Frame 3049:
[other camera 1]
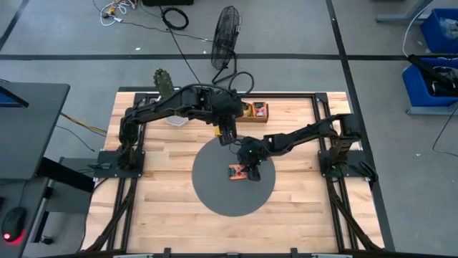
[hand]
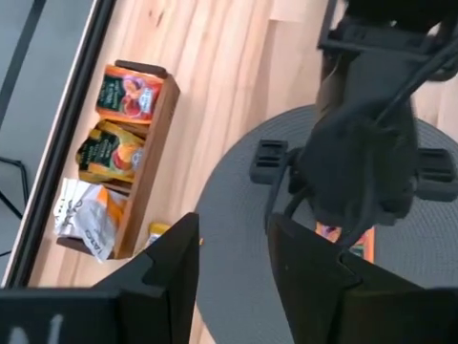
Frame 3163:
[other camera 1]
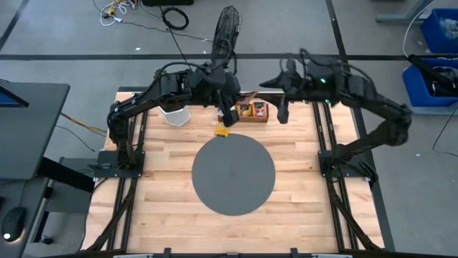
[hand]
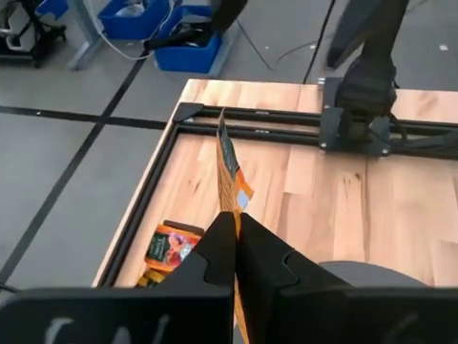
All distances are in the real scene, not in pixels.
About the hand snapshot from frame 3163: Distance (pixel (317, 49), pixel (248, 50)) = 478 millimeters.
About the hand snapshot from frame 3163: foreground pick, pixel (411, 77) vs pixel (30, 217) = Pixel (30, 217).
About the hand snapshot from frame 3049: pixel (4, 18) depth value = 1535 millimeters.
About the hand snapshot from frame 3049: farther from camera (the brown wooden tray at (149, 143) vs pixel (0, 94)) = Pixel (0, 94).
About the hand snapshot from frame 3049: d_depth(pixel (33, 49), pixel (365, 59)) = 1294 millimeters.
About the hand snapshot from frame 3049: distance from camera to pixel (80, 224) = 325 millimeters.
